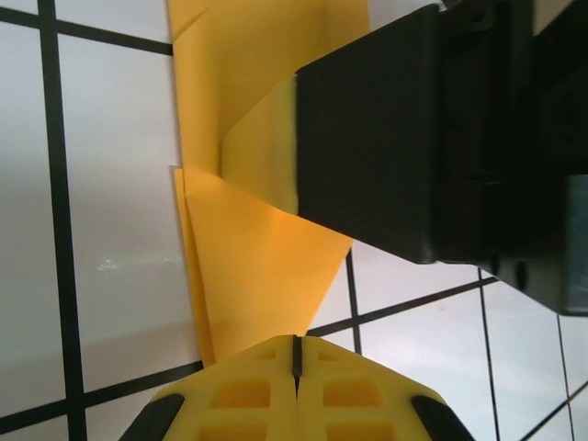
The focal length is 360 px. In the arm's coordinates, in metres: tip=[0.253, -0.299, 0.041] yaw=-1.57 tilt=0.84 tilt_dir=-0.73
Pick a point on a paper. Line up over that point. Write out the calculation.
Paper: pixel (248, 267)
Where the gripper would land: (239, 336)
Error right in the picture ≈ 0.003 m
Error up in the picture ≈ 0.023 m
Picture right, in the arm's axes = (cos(yaw), sin(yaw)) = (cos(-1.57), sin(-1.57)) = (0.001, -1.000)
Picture up, in the arm's axes = (-sin(yaw), cos(yaw)) = (1.000, 0.001)
Move = error right × picture right + error up × picture up = 0.003 × (0.001, -1.000) + 0.023 × (1.000, 0.001) = (0.023, -0.003) m
Target = tip + move = (0.253, -0.299) + (0.023, -0.003) = (0.276, -0.302) m
Distance to move = √(0.023² + (-0.003)²) = 0.023 m
Already lined up (within 0.02 m)? 0.023 ≥ 0.02, so no
